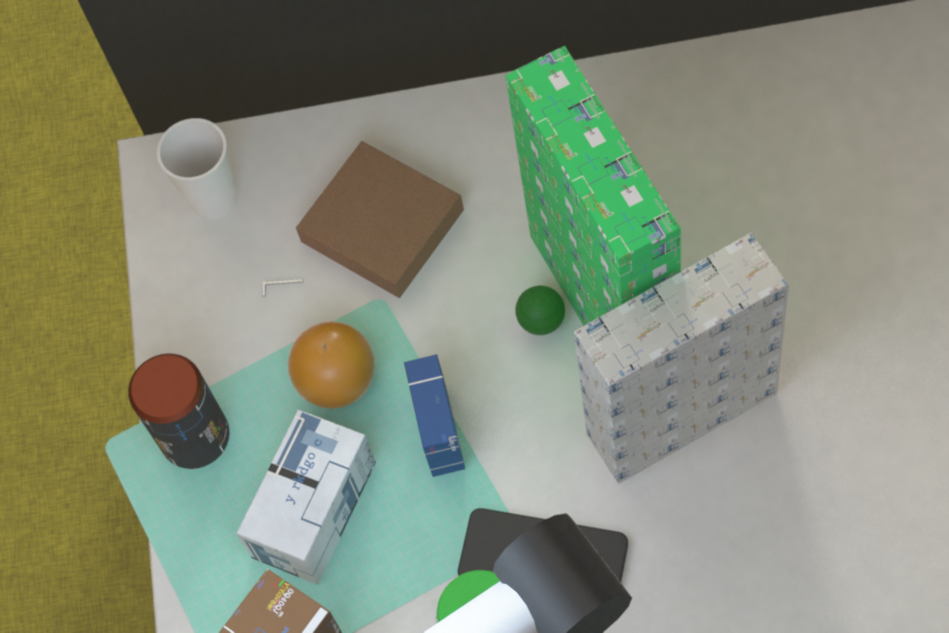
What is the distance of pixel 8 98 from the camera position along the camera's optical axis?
278.2 centimetres

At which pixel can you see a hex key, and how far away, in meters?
[278,282], 1.904 meters

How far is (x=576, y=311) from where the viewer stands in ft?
6.094

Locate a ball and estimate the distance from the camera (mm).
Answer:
(540,310), 1821 mm

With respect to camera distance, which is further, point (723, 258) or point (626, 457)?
point (626, 457)

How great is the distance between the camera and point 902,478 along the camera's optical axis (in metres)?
1.768

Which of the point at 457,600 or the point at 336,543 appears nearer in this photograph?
the point at 457,600

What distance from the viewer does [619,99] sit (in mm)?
1956

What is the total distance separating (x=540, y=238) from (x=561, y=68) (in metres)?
0.256

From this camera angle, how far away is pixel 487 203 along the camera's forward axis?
1.922 meters

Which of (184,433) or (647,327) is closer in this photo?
(647,327)

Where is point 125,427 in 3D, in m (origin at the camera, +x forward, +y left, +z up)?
(2.556, 0.445, -0.141)

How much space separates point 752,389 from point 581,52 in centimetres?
56.0

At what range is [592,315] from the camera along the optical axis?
5.856 feet

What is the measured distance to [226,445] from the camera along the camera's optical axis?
1.836 m

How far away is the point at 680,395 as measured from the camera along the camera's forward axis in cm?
168.6

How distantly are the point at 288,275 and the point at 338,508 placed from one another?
265 millimetres

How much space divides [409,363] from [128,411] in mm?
881

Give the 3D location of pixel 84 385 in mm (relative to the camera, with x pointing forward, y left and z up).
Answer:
(2587, 504, -89)
